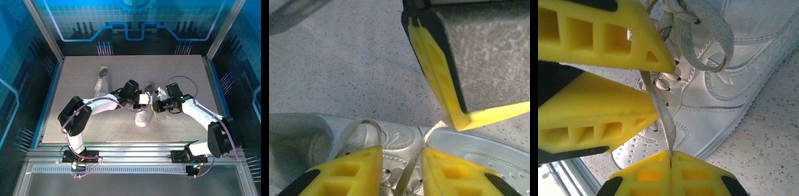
Question: Depth to point (653, 139), please.
Answer: 13.8 centimetres

Question: I'd like to know which is nearer the camera: point (775, 143) or the sneaker at (721, 94).
Answer: the sneaker at (721, 94)

Question: Which sits in front relative to the camera, point (630, 125) or point (789, 135)?
Answer: point (630, 125)

Question: What's the as-the-crow-flies distance from the sneaker at (721, 94) to point (697, 56)?
Answer: 3.5 centimetres

Question: Say the depth of point (731, 107).
Answer: 11.8 centimetres

Question: Has point (693, 18) got more than 5.5 centimetres of space between it and the camera?
Answer: yes

